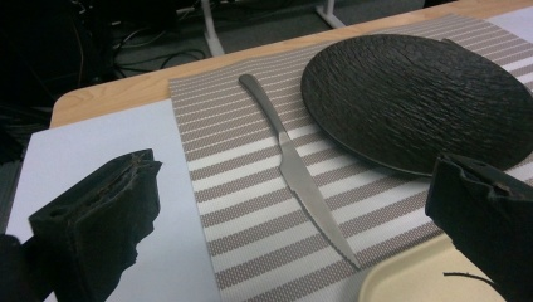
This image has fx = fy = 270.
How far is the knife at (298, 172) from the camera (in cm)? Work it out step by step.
Real size ≈ 2.0 cm
Opposite edges: (286, 179), (306, 168)
Apparent size = √((306 - 286)² + (179 - 168)²) = 23 px
Depth = focal length × real size / apparent size = 270 × 2.0 / 23 = 23.5 cm
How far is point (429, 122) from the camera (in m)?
0.252
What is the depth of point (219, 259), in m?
0.187
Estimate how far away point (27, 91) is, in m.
1.005
